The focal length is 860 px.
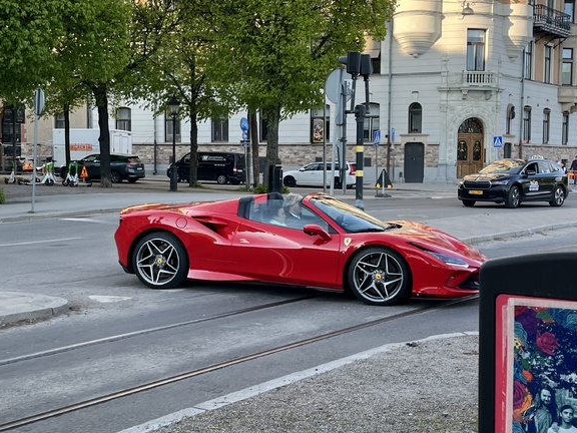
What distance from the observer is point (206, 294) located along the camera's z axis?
9791 mm

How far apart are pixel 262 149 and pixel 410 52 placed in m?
11.7

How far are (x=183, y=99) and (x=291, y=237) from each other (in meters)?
30.2

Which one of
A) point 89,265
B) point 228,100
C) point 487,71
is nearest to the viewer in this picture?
point 89,265

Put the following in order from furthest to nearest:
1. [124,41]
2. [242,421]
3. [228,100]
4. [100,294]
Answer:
[228,100] > [124,41] > [100,294] > [242,421]

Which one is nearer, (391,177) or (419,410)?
(419,410)

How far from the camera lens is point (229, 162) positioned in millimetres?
46010

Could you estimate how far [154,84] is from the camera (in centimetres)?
3662

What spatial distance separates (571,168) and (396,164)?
37.5 ft

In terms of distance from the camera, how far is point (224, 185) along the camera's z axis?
44.5 m

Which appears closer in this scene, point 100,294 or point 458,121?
point 100,294

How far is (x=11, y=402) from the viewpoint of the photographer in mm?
5480

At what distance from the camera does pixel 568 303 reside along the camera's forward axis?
7.84 feet

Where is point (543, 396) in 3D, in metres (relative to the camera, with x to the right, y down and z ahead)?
(0.74, 0.53, 2.51)

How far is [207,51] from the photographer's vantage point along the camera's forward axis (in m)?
35.1

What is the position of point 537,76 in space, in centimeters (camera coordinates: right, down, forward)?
(1541, -865, 5311)

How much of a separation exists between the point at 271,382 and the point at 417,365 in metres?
1.11

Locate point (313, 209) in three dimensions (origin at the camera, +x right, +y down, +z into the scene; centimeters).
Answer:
(28, -7, 961)

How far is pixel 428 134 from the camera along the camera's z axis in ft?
158

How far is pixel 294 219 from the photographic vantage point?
31.6 ft

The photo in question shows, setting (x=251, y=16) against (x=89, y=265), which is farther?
(x=251, y=16)

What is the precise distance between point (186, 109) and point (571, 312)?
37036mm

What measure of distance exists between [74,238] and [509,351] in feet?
46.6
